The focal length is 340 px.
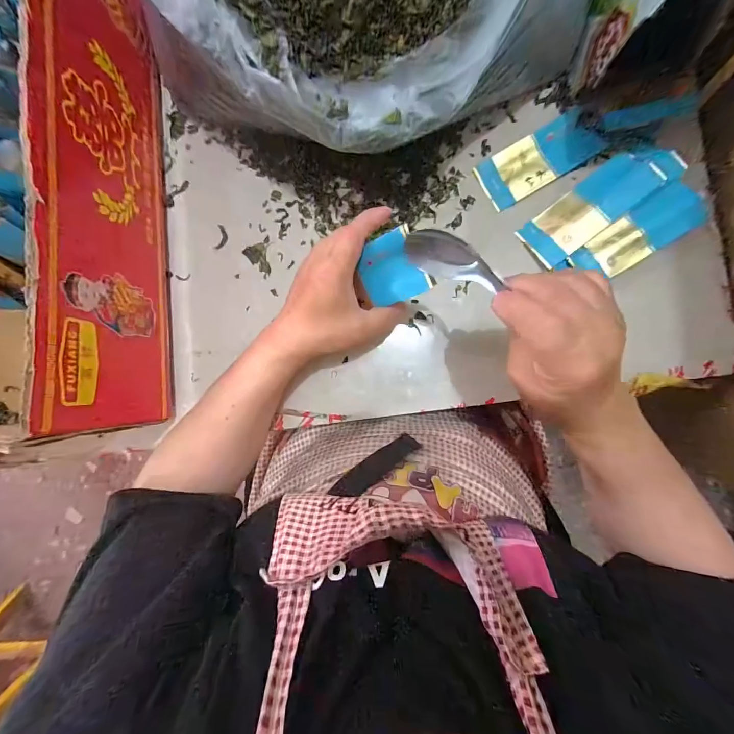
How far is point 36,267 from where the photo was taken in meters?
0.220

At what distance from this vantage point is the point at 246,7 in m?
0.263

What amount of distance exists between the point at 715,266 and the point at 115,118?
23.69 inches

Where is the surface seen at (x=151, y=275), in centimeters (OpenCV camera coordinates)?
(-21.1, -9.0, 33.1)

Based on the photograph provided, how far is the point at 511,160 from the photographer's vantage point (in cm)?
35.8

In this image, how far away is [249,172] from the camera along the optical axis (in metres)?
0.371

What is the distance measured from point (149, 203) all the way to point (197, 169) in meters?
0.071

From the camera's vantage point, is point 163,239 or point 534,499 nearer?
point 163,239

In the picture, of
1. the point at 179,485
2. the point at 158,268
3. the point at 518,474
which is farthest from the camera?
the point at 518,474

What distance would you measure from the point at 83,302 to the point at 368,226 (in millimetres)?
223

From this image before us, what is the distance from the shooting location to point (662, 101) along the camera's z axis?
1.037 ft

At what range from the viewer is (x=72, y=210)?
0.249 m

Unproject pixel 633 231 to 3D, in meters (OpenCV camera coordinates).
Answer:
(0.265, -0.135, 0.338)

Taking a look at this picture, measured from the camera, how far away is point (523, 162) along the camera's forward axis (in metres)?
0.359

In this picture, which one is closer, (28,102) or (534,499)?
(28,102)

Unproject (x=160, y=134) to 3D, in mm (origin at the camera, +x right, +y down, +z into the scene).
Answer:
(-226, -255, 371)

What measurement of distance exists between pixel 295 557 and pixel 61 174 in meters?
0.312

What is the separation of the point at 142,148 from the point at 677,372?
1.905 ft

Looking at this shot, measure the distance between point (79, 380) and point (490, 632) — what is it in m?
0.316

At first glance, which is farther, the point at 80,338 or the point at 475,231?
the point at 475,231

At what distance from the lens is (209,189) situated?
372 mm

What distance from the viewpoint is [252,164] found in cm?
37.2

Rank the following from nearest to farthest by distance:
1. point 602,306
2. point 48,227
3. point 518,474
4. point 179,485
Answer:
point 602,306, point 48,227, point 179,485, point 518,474
